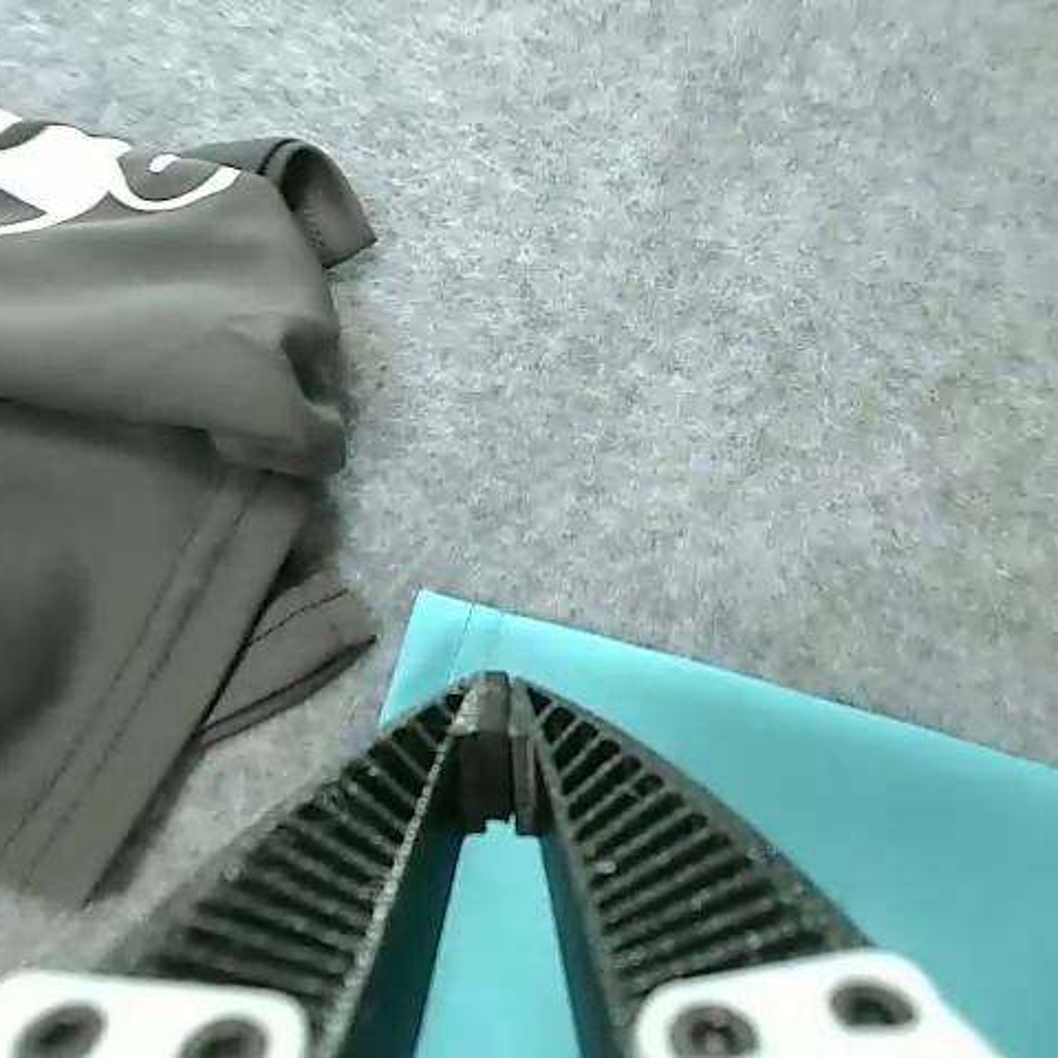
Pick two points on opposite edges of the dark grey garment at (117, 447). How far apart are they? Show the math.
True size ≈ 14.2 cm
Edge pixels: (117, 142), (117, 849)
Apparent size = 849 − 142 = 707 px
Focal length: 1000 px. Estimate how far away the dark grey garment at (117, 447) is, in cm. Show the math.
Depth = focal length × true size / apparent size = 1000 × 14.2 / 707 = 20.1 cm
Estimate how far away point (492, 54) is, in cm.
24.8
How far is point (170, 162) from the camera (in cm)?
21.0
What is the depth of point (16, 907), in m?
0.193
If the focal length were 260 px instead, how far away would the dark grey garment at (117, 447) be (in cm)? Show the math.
Depth = focal length × true size / apparent size = 260 × 14.2 / 707 = 5.2 cm
